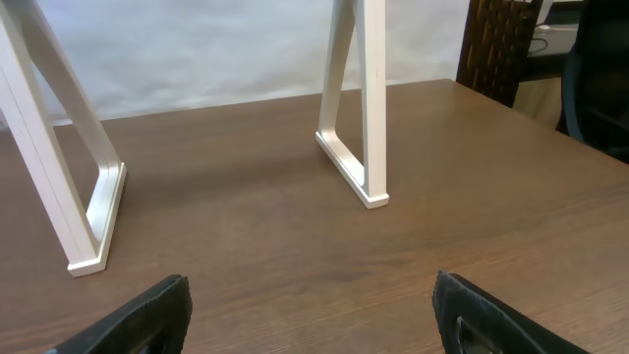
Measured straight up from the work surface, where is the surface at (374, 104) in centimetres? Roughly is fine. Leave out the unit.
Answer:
11
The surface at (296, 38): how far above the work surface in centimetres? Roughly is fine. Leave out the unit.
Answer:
10
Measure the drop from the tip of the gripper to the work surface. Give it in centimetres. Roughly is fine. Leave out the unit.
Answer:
15
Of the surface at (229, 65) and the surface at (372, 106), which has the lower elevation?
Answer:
surface at (229, 65)
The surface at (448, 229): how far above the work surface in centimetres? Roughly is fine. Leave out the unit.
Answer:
0
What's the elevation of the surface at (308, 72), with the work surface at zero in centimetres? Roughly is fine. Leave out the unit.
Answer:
4
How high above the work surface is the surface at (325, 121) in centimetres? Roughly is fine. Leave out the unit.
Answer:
3
